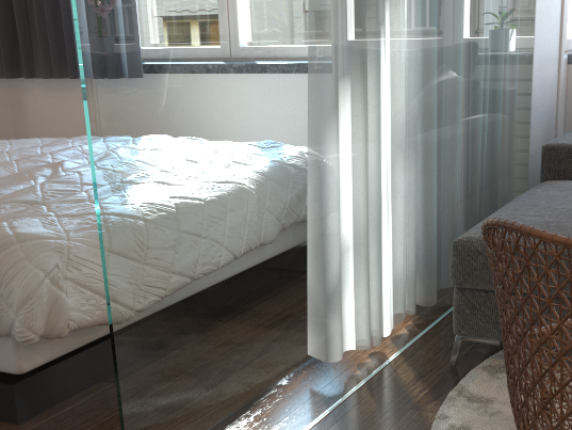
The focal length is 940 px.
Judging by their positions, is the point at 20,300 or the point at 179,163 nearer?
the point at 179,163

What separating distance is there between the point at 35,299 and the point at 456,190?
5.20 feet

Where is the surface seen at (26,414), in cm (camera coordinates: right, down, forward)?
(-72, 55, 260)

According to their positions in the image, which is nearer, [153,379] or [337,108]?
[153,379]

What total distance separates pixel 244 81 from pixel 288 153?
25 centimetres

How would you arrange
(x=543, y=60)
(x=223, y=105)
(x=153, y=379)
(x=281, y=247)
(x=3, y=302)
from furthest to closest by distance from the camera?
(x=543, y=60) > (x=3, y=302) > (x=281, y=247) > (x=223, y=105) > (x=153, y=379)

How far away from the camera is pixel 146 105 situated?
70.6 inches

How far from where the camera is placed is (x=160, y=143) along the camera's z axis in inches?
72.2

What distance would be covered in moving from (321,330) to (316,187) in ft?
1.24

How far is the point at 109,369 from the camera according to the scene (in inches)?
114

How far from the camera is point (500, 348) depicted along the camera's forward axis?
300cm

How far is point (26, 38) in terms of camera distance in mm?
5221

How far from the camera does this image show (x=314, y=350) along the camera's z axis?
8.08 ft

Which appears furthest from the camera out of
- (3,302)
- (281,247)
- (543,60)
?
(543,60)

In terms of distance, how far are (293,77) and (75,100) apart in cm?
333

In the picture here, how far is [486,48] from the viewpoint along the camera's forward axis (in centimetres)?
353

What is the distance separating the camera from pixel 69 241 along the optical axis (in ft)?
8.44

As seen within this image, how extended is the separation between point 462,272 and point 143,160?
50.6 inches

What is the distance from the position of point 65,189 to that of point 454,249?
119 centimetres

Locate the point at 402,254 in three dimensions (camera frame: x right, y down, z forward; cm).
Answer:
(36, 12, 296)

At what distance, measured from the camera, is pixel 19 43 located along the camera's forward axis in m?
5.25

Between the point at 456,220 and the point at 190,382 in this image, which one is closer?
the point at 190,382

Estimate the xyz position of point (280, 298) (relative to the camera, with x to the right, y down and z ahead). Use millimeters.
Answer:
(-13, 201, 2282)
